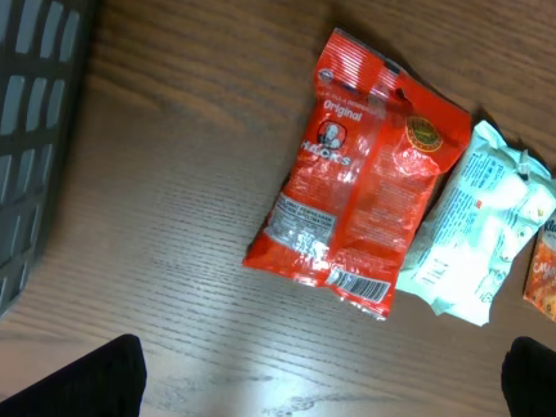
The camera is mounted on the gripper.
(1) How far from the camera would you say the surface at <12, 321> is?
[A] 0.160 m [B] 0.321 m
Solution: [B] 0.321 m
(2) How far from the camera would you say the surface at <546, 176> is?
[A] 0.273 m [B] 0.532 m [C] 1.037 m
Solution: [A] 0.273 m
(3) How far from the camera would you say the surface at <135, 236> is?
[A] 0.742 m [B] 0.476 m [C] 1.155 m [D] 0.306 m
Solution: [D] 0.306 m
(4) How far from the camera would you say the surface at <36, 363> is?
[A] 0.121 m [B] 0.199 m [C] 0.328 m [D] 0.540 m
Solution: [C] 0.328 m
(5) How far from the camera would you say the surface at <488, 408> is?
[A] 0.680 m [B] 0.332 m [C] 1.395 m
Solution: [B] 0.332 m
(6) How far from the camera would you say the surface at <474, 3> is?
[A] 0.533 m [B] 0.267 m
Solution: [B] 0.267 m
